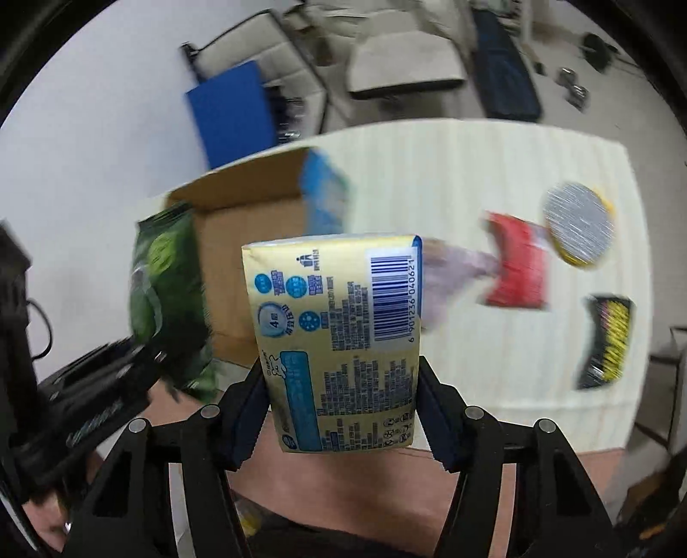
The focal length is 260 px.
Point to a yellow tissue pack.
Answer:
[339,339]

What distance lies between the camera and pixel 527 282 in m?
0.24

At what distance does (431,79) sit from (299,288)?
881mm

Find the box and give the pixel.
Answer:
(251, 237)

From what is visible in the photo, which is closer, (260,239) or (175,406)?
(260,239)

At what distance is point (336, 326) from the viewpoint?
87mm

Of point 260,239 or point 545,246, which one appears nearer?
point 545,246

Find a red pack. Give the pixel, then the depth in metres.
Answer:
(518, 268), 0.243 metres

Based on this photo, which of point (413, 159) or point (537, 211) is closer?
point (537, 211)

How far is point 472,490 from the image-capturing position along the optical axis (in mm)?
40

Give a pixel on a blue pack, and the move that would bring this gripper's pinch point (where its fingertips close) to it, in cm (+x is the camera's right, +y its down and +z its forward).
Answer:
[324, 193], offset (-1.9, -13.9, 14.2)

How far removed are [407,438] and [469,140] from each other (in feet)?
1.11

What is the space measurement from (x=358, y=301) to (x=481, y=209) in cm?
25.5

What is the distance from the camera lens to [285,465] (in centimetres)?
33.5

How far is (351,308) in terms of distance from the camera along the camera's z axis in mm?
86

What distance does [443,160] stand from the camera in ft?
0.94

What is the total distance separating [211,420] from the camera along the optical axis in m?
0.07

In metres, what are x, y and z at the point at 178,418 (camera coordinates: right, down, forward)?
(-0.362, 0.288, 0.456)

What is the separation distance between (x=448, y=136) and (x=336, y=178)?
6.30 inches

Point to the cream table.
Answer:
[472,180]

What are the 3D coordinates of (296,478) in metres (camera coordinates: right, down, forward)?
(-0.069, 0.288, 0.325)

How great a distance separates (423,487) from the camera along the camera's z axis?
25.3 cm
